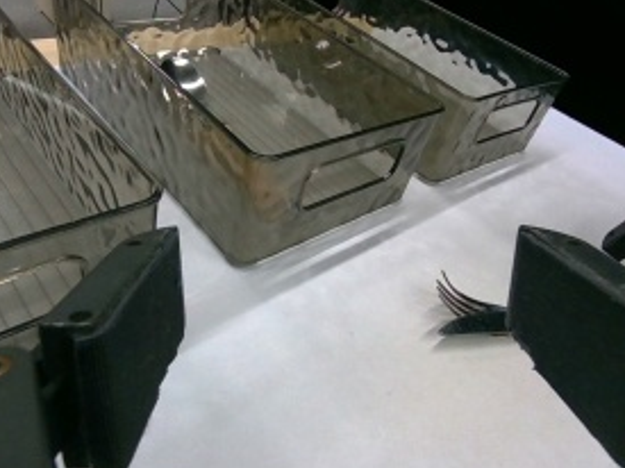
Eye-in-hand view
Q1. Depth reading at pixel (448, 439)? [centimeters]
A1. 22.8cm.

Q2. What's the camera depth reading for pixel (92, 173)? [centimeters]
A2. 24.6cm.

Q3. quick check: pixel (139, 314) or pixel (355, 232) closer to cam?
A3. Pixel (139, 314).

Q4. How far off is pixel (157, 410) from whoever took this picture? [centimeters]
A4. 20.7cm.

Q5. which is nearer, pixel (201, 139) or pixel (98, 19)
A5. Pixel (201, 139).

